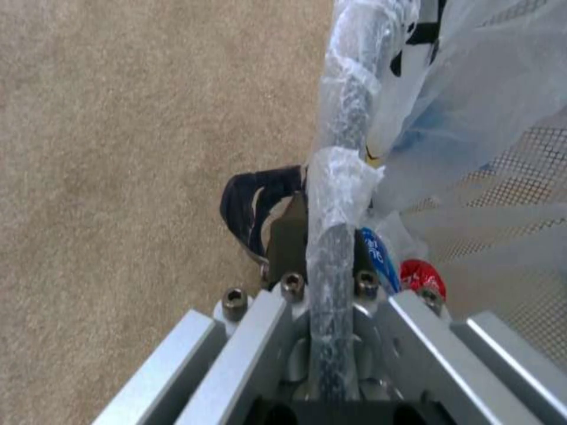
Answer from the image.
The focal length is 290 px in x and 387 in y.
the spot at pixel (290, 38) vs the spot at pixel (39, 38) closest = The spot at pixel (39, 38)
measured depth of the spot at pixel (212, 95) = 40.7 centimetres
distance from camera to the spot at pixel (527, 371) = 6.7 centimetres
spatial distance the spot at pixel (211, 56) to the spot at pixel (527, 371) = 43.9 centimetres
